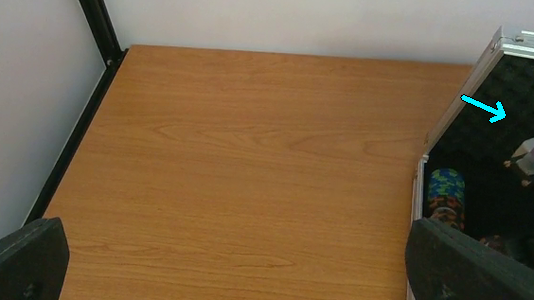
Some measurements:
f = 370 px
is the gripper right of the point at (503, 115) No.
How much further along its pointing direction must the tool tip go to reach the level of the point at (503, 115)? 26.8 centimeters.
